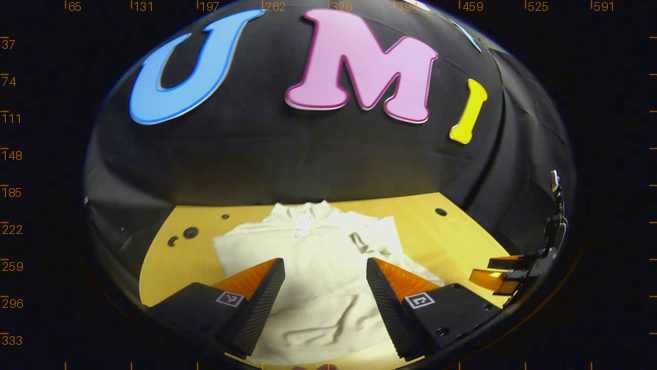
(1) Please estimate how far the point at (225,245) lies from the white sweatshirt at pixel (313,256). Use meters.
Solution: 0.220 meters
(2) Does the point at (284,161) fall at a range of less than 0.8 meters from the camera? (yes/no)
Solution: yes
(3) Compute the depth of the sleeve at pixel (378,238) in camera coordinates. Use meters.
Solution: 0.372 meters
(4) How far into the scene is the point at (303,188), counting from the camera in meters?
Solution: 0.446 meters
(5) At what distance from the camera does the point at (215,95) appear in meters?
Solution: 0.214 meters
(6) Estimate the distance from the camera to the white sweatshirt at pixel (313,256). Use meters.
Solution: 0.343 meters
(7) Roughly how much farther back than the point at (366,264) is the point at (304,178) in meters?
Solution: 0.089 meters
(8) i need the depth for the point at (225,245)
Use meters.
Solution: 0.326 meters
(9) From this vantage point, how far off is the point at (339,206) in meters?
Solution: 0.502 meters
